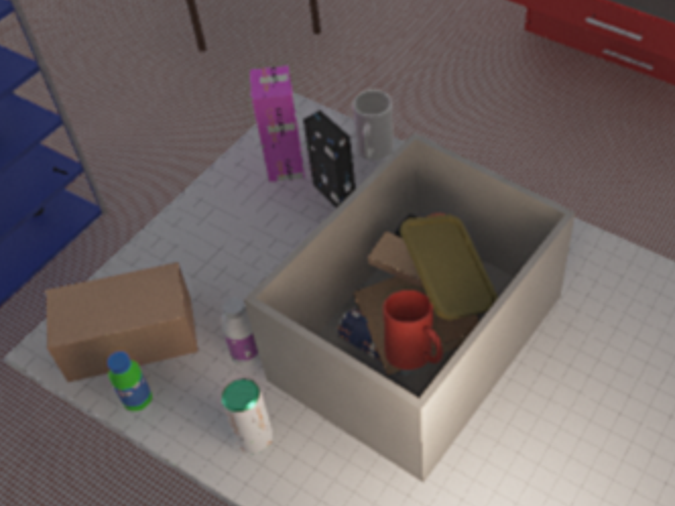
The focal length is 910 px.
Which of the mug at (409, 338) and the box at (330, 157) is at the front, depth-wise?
mug

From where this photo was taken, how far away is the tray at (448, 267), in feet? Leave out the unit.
4.5

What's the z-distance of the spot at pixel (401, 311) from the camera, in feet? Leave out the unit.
4.5

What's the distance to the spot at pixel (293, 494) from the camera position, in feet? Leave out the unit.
4.4

